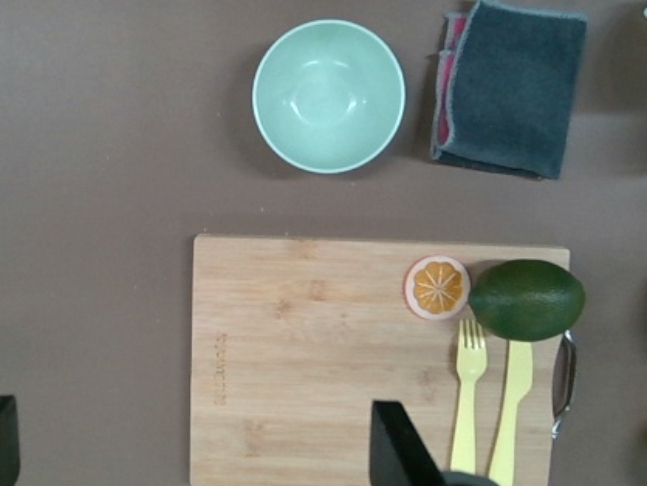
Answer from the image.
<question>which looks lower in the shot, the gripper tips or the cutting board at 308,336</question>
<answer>the gripper tips</answer>
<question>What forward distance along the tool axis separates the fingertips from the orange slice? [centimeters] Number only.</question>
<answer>35.0</answer>
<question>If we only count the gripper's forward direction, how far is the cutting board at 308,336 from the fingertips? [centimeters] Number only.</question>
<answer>35.9</answer>
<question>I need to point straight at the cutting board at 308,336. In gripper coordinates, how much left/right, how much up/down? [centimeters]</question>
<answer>right: 7.6, down: 10.8</answer>
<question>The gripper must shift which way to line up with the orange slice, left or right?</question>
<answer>right</answer>
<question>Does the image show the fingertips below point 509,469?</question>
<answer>no</answer>
